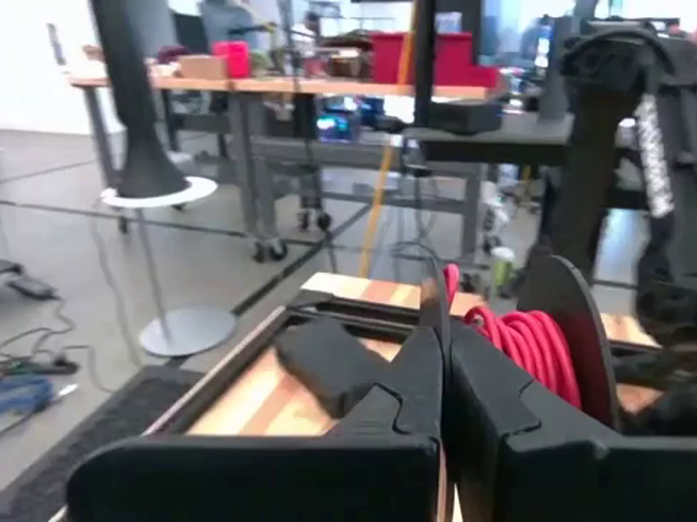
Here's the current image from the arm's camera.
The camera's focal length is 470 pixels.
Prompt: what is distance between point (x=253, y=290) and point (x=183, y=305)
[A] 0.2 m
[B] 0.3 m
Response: B

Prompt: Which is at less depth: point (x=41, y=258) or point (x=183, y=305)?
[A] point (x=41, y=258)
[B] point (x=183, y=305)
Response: B

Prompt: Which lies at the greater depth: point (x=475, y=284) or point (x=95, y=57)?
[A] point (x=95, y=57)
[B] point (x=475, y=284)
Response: A

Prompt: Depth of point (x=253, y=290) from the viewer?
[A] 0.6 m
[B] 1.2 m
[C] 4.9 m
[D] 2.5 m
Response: D

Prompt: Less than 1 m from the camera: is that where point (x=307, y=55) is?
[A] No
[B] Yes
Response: A

